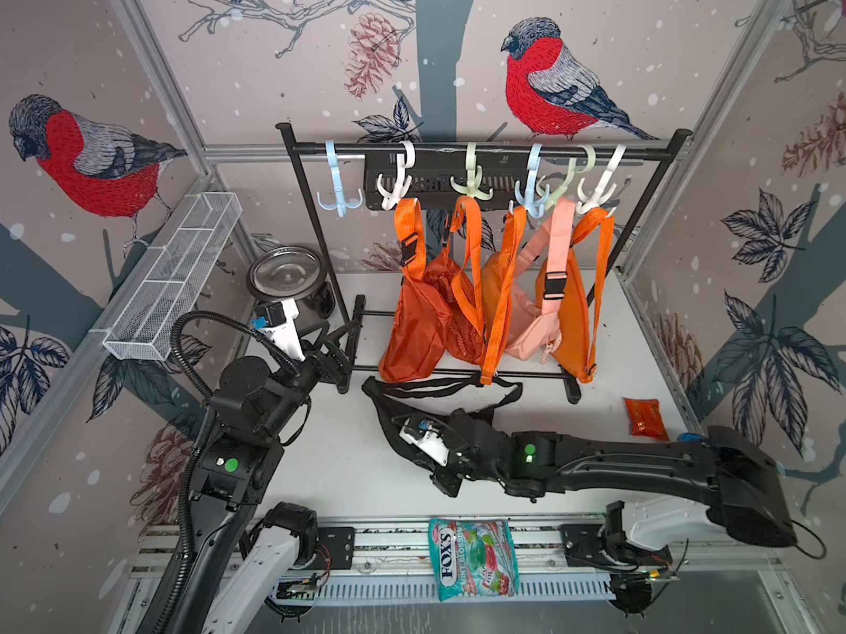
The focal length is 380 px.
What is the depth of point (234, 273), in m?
1.144
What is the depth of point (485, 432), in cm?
55.5
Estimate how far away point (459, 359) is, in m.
0.976
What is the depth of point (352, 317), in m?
1.107
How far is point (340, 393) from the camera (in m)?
0.968
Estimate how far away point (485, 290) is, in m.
0.929
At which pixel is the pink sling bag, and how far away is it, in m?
(535, 334), 0.857 m
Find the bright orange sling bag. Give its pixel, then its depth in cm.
(579, 315), 89.5 cm
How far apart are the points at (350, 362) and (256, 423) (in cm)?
15.5
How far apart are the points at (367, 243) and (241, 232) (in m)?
0.367
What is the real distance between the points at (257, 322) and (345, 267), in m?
0.770
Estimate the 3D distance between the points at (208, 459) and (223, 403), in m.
0.087
